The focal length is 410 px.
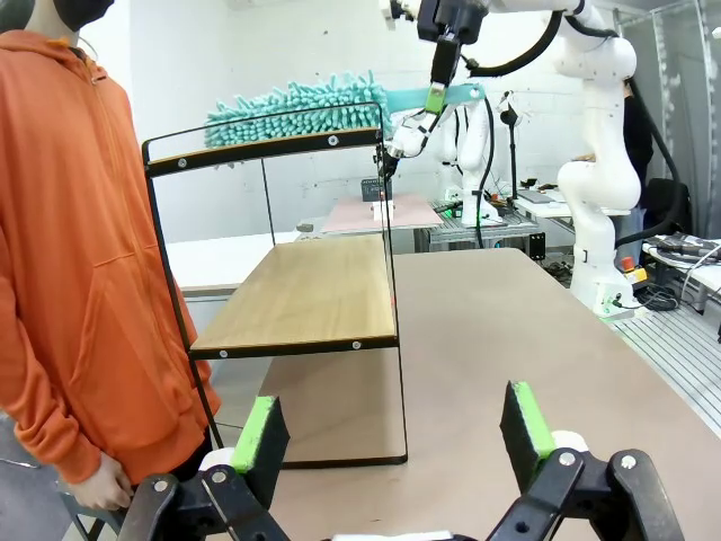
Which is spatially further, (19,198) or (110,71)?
(110,71)

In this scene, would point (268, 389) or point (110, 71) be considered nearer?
point (268, 389)

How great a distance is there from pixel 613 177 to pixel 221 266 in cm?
114.7

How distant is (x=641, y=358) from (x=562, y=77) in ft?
12.541

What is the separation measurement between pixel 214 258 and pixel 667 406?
4.329 ft

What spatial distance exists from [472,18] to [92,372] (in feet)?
2.302

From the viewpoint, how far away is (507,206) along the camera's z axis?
238.5cm

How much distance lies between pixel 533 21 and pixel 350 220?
298.3 cm

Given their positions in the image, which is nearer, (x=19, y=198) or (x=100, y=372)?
(x=19, y=198)

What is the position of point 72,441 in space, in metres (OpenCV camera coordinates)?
(-0.354, 0.202, 0.383)

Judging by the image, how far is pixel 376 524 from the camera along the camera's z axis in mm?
337

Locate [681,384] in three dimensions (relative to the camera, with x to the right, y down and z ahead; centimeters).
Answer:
(66.1, 22.3, 63.5)

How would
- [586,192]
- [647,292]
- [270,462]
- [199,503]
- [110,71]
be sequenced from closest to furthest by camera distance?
[199,503]
[270,462]
[586,192]
[647,292]
[110,71]

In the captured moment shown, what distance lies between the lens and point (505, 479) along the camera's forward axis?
370mm

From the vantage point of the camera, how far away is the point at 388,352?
2.153 feet

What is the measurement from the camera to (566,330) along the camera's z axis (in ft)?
2.125

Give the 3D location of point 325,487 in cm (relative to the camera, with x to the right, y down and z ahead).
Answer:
(-3.7, 22.1, 38.9)

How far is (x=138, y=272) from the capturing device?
1.812ft

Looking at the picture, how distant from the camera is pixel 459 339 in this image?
666 millimetres

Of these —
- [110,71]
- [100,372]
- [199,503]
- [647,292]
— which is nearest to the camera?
[199,503]

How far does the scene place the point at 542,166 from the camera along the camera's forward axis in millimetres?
3600

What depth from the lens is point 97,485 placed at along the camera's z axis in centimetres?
40.9

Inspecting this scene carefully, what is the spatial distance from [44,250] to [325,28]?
141.82 inches
